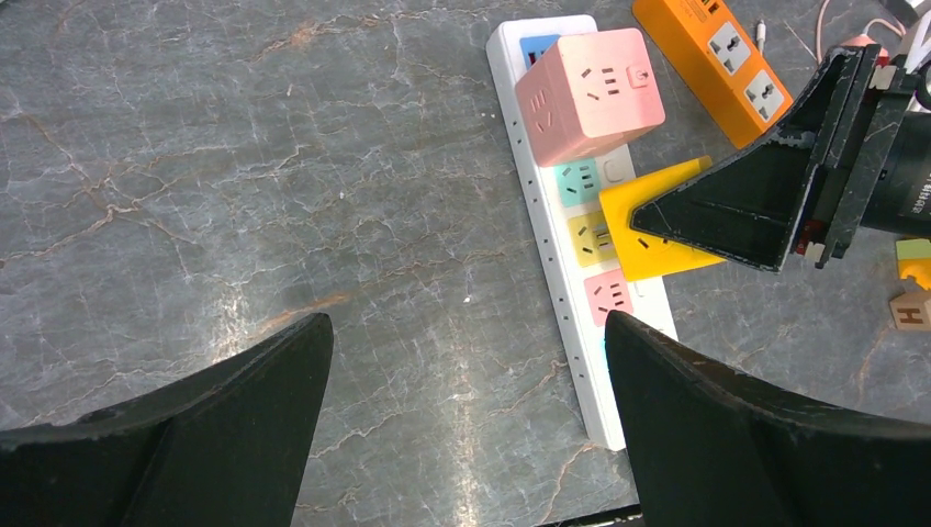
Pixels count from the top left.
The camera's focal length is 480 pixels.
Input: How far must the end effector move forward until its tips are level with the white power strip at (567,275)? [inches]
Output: Around 4.5 inches.
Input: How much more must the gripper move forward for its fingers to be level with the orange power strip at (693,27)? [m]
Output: Around 0.297 meters.
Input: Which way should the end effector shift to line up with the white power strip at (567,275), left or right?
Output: Right.
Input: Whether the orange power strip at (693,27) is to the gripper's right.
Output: Yep.
